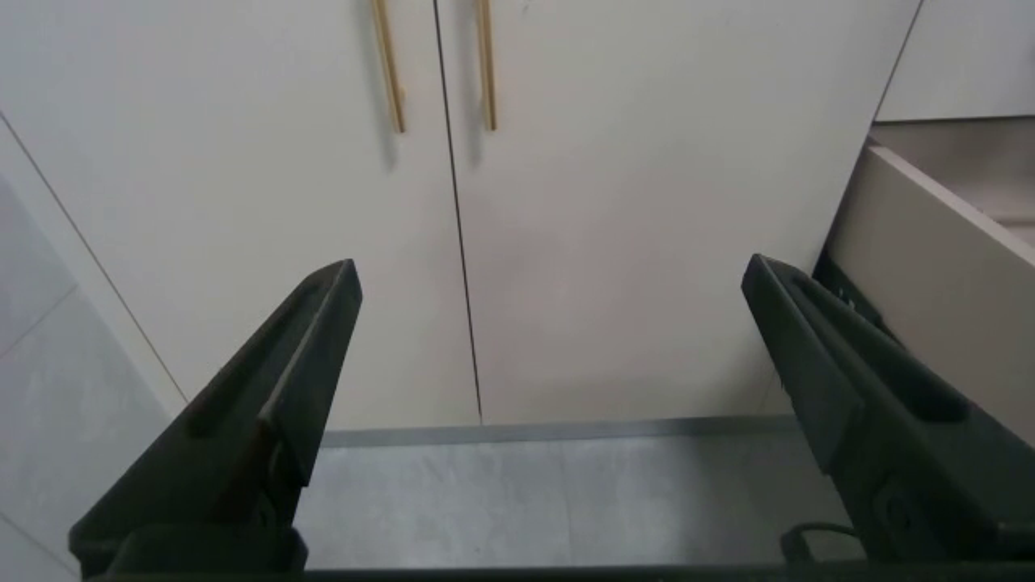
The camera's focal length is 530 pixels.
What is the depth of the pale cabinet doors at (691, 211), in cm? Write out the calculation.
Actual size ≈ 39.7 cm
Endpoints: (461, 211), (835, 211)
Apparent size = 835 - 461 = 374 px
Depth = focal length × actual size / apparent size = 530 × 39.7 / 374 = 56.3 cm
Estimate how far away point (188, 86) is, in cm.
43.7
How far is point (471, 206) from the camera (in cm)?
52.4
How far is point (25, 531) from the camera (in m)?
0.504
